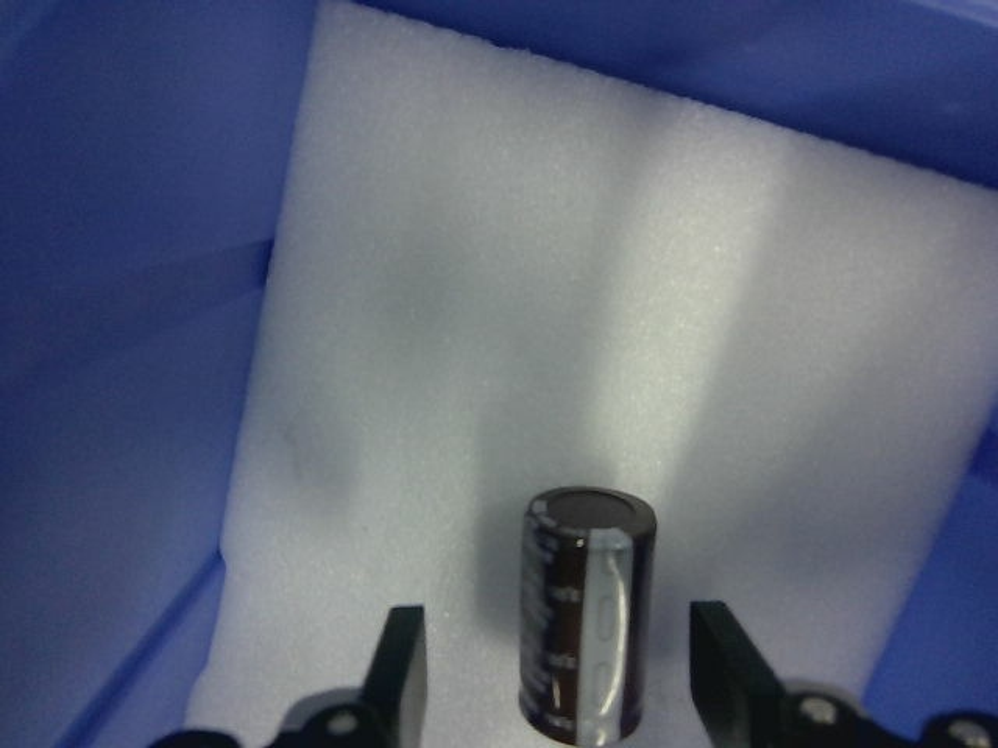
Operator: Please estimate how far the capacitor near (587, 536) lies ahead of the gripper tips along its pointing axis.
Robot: ~0.4 in
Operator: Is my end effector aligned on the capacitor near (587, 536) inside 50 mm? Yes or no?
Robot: yes
